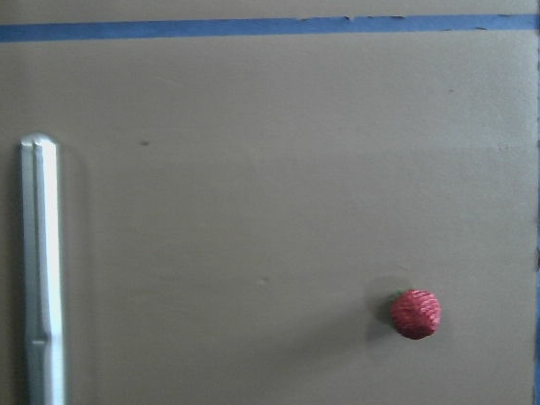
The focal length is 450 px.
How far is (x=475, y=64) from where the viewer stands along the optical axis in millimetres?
295

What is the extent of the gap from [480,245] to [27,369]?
302mm

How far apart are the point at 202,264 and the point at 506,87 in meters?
0.230

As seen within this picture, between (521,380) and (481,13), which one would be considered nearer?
(481,13)

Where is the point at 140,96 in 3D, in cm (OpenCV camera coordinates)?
(-7.8, -6.4, 27.0)

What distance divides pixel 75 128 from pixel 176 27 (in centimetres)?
8.5

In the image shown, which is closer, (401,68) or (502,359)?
(401,68)

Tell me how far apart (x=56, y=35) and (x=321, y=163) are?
0.575 feet

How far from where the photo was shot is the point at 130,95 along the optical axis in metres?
0.269

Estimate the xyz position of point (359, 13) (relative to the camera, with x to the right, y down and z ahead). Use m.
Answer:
(0.056, -0.118, 0.283)

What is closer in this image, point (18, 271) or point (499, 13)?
point (18, 271)

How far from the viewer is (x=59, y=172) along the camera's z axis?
264mm

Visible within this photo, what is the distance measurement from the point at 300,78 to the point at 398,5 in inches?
3.06

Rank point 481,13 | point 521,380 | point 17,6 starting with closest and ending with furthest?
1. point 17,6
2. point 481,13
3. point 521,380

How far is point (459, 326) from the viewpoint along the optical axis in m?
0.305

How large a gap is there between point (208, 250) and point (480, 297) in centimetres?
18.7

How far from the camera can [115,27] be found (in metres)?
0.266

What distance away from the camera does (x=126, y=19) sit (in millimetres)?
266

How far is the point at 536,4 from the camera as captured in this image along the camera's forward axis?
29.7cm

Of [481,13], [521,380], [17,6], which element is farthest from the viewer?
[521,380]

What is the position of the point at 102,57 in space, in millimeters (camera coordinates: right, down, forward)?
(-99, -86, 266)

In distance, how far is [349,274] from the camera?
11.54 inches

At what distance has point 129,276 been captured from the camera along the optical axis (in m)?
0.275
